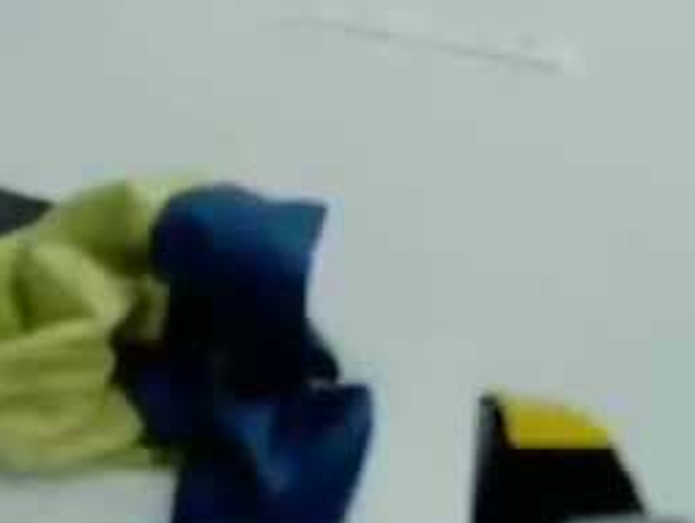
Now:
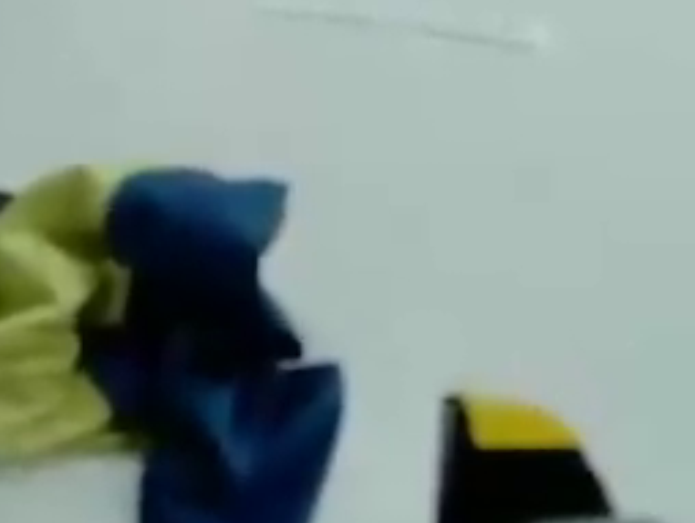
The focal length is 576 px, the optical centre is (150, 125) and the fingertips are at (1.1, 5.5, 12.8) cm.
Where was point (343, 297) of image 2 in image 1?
[377, 310]
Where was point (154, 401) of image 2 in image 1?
[191, 417]
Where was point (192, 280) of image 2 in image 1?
[234, 299]
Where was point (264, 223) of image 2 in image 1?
[305, 243]
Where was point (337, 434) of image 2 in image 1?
[367, 454]
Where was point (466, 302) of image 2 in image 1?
[494, 320]
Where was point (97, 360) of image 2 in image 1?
[132, 375]
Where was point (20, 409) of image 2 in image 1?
[50, 421]
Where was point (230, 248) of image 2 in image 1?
[272, 269]
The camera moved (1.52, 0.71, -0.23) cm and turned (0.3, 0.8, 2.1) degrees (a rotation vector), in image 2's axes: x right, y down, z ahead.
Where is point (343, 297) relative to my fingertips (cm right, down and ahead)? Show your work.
Same point in image 1: (377, 310)
Lens distortion: too large to triangulate
Depth ≈ 26.6 cm
Right of the camera ≈ 9.6 cm
Down from the camera ≈ 8.5 cm
Offset = (right, down, depth) - fingertips = (9.6, 8.5, 26.6) - (1.1, 5.5, 12.8) = (8.5, 3.0, 13.8) cm
Between the fingers? no
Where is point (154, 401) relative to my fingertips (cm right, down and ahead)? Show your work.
Same point in image 1: (191, 417)
Lens distortion: too large to triangulate
Depth ≈ 20.7 cm
Right of the camera ≈ 0.2 cm
Down from the camera ≈ 10.8 cm
Offset = (right, down, depth) - fingertips = (0.2, 10.8, 20.7) - (1.1, 5.5, 12.8) = (-0.9, 5.3, 7.9) cm
Between the fingers? no
